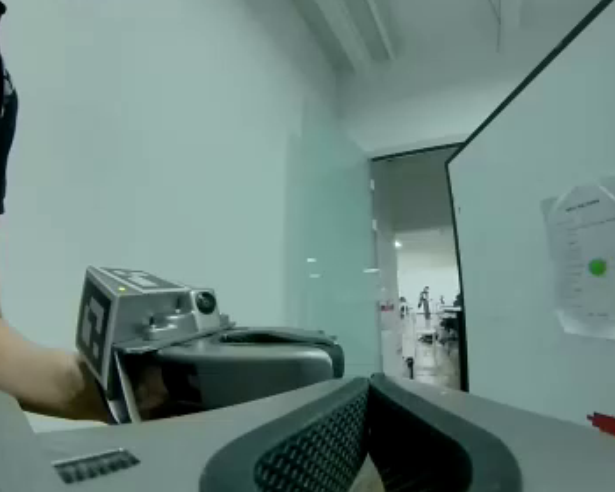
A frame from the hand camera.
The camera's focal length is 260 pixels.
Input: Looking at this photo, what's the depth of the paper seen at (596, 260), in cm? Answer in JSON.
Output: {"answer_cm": 28.4}
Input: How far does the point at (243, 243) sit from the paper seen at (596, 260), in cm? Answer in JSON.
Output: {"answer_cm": 118.6}
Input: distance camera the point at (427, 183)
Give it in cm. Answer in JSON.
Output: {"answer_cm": 245.8}
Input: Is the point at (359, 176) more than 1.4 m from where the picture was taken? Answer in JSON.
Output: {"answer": true}
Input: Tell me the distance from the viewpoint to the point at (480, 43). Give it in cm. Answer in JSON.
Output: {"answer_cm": 161.2}
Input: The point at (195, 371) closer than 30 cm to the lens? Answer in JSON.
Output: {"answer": true}
